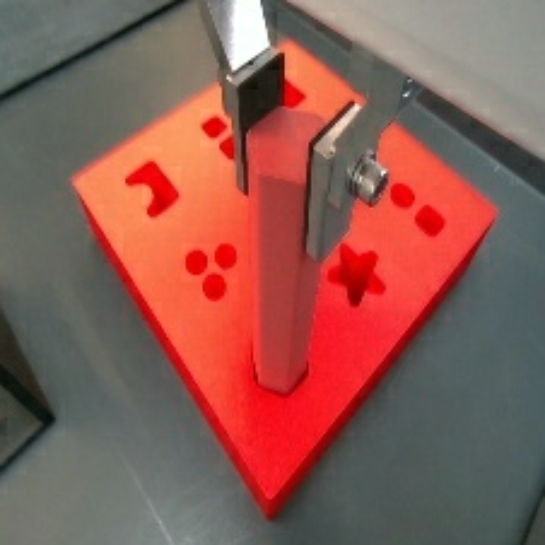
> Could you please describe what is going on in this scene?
A metal gripper is holding an upright reddish peg with its lower end at a hole in a red board. The board has several other cut-outs, including a star and groups of circles, and it rests on a grey surface.
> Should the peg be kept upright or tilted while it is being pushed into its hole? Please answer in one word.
Upright
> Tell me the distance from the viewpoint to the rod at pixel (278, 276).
It's about 148mm away.
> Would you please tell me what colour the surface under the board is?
Dark grey
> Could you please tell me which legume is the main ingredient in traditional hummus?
Chickpeas
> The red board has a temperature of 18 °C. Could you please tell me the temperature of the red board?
The red board is at 18 °C.
